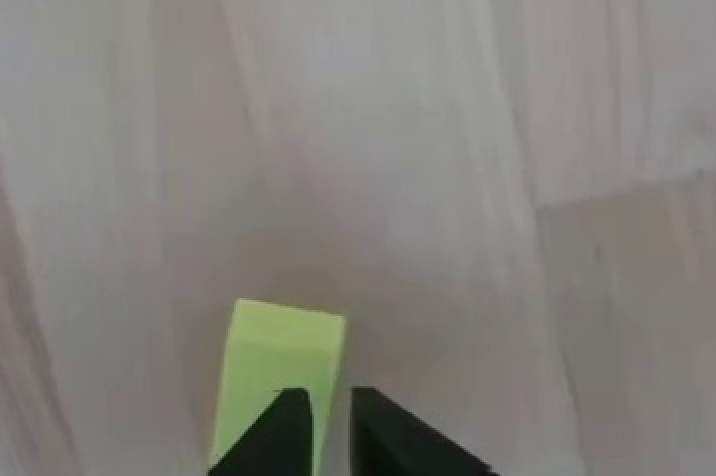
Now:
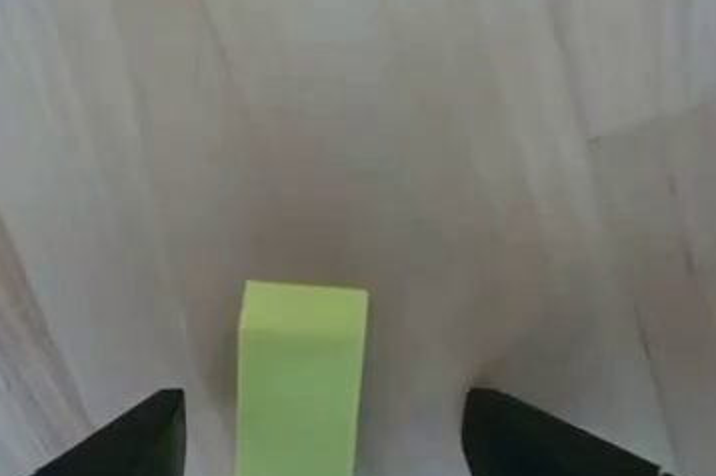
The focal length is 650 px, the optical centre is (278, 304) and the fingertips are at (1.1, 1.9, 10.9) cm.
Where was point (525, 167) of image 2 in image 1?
[483, 225]
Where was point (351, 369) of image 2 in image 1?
[324, 380]
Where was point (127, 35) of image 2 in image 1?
[161, 74]
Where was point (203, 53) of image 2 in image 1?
[227, 101]
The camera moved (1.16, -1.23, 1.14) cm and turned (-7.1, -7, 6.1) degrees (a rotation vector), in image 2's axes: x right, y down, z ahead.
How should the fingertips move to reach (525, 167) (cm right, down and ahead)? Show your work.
Match in image 1: (483, 225)
Lens distortion: small
Without the rotation = (483, 225) rotated by (7.1, 7, -6.1) degrees = (566, 108)
Shift in y = 108 - 167 = -59 px
Pixels from centre = 108 - 304 = -196 px
Depth = (focal length * move down - pixels from centre * move ahead) / shift = (650 * (-1.23) - (-196) * 1.14) / (-59) = (-799.5 - (-223.44)) / (-59) = -576.06 / (-59) = 9.8 cm
Right of the camera = (x - centre x) * depth / focal length = (525 - 278) * 9.8 / 650 = 3.7 cm
Down from the camera = (y - centre y) * depth / focal length = (167 - 304) * 9.8 / 650 = -2.1 cm
From the fingertips = (right, down, depth) - fingertips = (3.7, -2.1, 9.8) - (1.1, 1.9, 10.9) = (2.6, -4.0, -1.1) cm
Between the fingers? no
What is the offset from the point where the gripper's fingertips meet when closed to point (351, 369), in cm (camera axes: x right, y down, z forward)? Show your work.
Match in image 1: (324, 380)
Lens distortion: small
Without the rotation = (324, 380) rotated by (7.1, 7, -6.1) degrees = (408, 290)
Shift in y = 290 - 369 = -79 px
Pixels from centre = 290 - 304 = -14 px
Depth = (focal length * move down - pixels from centre * move ahead) / shift = (650 * (-1.23) - (-14) * 1.14) / (-79) = (-799.5 - (-15.96)) / (-79) = -783.54 / (-79) = 9.9 cm
Right of the camera = (x - centre x) * depth / focal length = (351 - 278) * 9.9 / 650 = 1.1 cm
Down from the camera = (y - centre y) * depth / focal length = (369 - 304) * 9.9 / 650 = 1.0 cm
From the fingertips = (right, down, depth) - fingertips = (1.1, 1.0, 9.9) - (1.1, 1.9, 10.9) = (0.0, -0.9, -1.0) cm
Between the fingers? maybe
